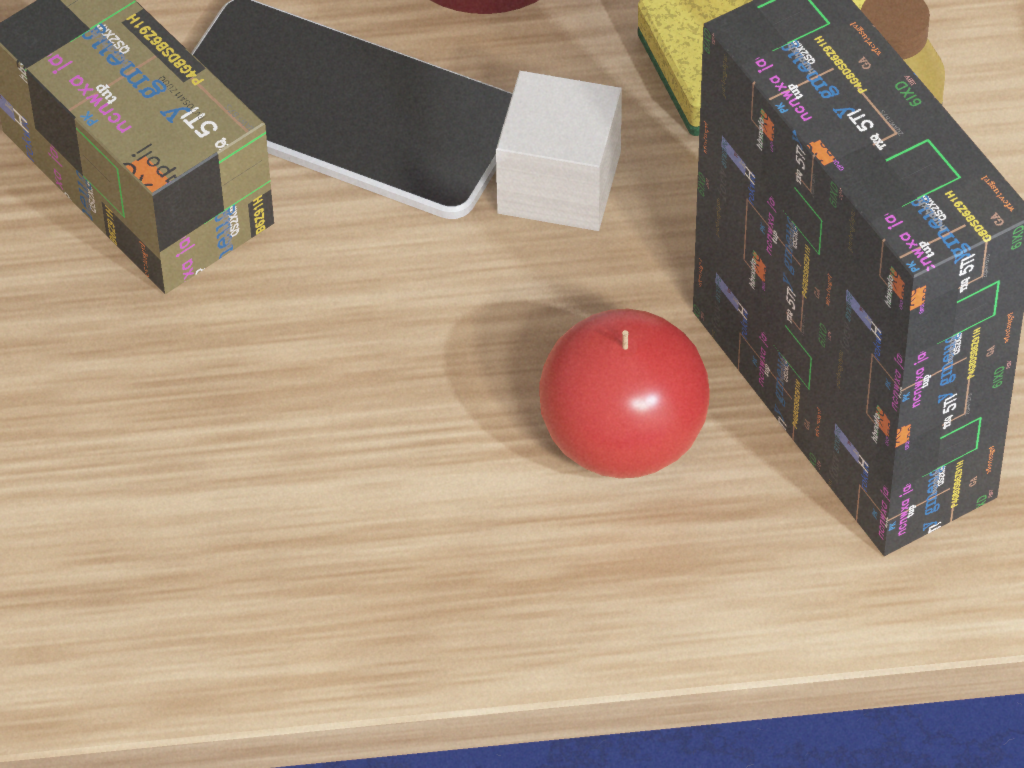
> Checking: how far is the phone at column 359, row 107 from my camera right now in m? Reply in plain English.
It's about 1.97m away.
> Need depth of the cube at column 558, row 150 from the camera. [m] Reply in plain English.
About 1.91m from the camera.
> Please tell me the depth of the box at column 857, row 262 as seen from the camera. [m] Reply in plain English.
The camera is 1.72m from the box at column 857, row 262.
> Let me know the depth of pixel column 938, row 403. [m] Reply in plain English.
Estimated at 1.76m.
